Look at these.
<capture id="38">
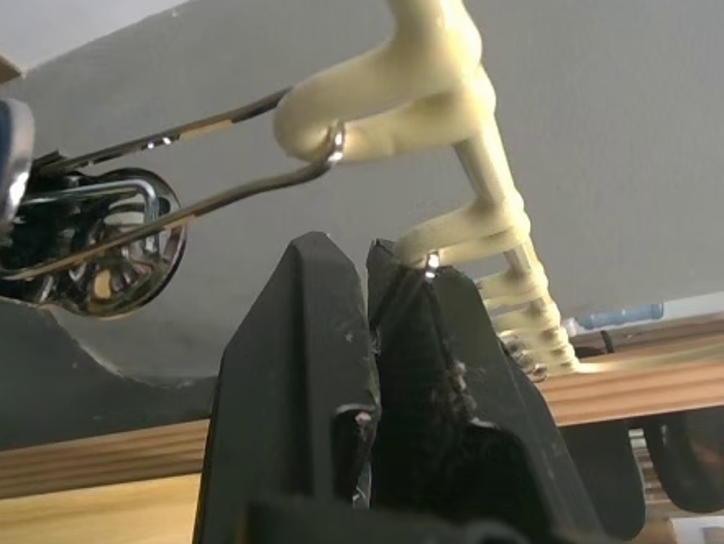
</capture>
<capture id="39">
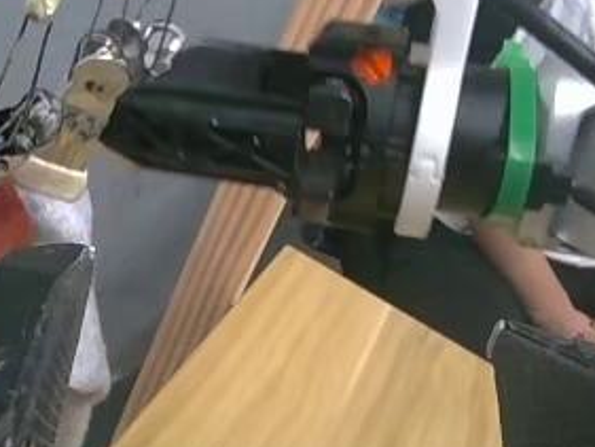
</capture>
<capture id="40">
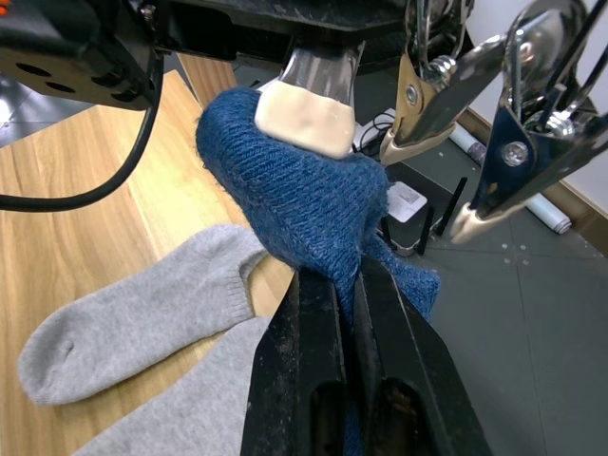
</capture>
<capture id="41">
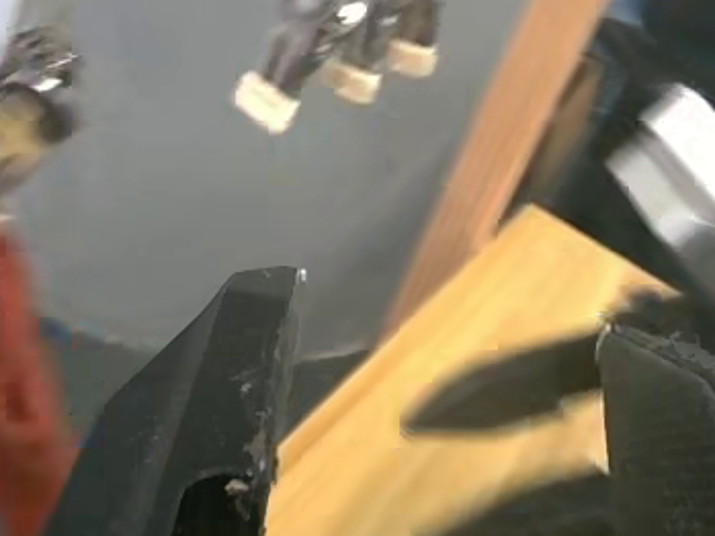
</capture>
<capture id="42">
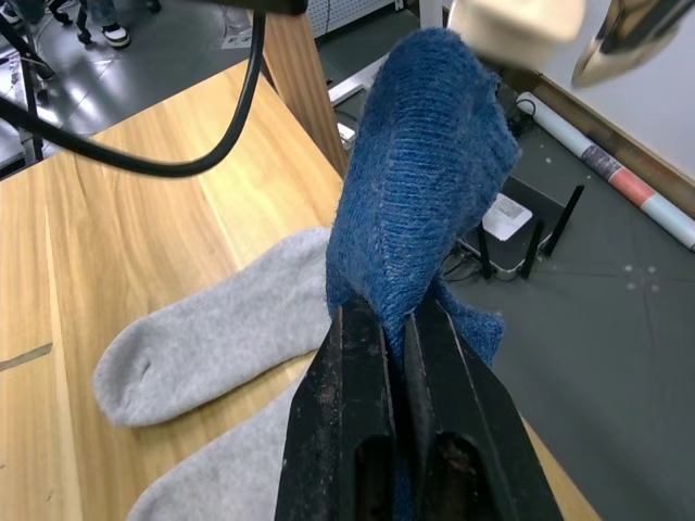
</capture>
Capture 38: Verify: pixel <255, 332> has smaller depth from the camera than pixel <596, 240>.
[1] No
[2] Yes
[2]
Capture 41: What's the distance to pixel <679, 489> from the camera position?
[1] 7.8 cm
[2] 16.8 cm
[1]
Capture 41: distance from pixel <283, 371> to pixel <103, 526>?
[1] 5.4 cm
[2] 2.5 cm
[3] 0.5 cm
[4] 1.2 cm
[2]
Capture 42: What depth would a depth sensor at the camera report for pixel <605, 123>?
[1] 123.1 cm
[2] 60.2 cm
[1]
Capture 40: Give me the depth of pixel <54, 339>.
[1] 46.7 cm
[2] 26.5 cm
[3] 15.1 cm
[2]
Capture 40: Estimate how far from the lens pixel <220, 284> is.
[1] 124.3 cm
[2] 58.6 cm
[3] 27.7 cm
[3]
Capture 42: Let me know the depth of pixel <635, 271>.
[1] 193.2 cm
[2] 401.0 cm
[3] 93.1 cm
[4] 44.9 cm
[3]
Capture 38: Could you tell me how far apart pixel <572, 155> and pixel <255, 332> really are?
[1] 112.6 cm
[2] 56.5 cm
[2]
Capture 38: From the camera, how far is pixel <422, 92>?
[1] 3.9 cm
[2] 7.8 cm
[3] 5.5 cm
[2]
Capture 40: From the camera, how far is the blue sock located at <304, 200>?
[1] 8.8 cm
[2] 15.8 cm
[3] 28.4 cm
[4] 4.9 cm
[1]
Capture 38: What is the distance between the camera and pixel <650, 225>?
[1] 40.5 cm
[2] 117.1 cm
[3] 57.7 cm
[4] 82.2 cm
[3]
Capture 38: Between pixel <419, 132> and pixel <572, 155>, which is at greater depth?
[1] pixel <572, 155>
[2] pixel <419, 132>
[1]
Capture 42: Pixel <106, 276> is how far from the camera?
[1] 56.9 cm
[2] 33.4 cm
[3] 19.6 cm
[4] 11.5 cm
[2]
